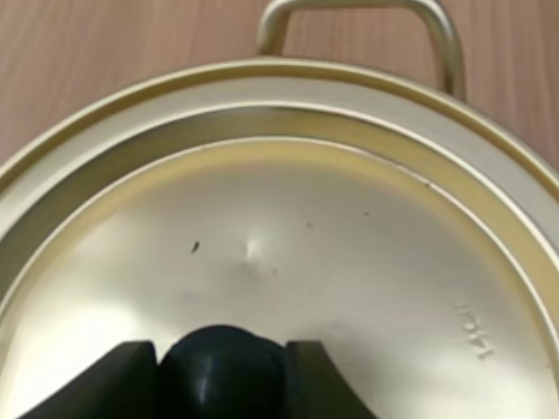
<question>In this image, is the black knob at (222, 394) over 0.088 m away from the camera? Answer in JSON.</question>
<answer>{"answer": true}</answer>
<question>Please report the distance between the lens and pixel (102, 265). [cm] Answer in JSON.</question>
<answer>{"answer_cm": 15.9}</answer>
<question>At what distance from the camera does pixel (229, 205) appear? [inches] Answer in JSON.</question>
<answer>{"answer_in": 6.3}</answer>
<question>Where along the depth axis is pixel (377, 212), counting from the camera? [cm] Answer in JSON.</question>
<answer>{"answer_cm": 15.3}</answer>
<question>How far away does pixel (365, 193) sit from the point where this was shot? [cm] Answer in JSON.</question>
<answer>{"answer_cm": 15.5}</answer>
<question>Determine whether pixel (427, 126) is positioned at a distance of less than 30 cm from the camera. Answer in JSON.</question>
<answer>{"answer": true}</answer>
